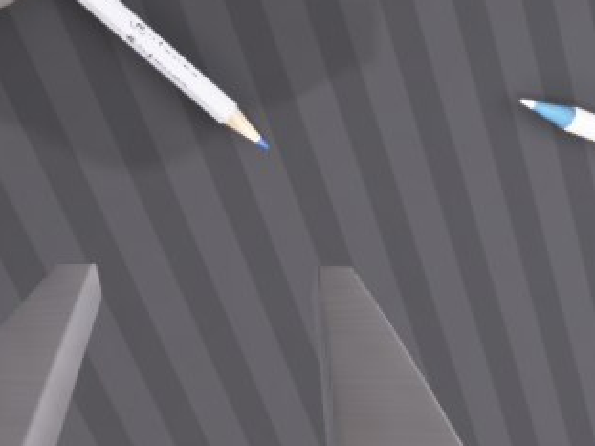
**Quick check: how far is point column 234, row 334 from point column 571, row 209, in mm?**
~125 mm.

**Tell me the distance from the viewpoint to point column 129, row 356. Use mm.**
~180 mm.

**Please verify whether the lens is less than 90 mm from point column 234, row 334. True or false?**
False.

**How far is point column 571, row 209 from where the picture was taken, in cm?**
~20.3 cm.

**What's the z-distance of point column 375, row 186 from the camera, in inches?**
~7.2 in.

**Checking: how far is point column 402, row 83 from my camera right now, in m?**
~0.176 m.

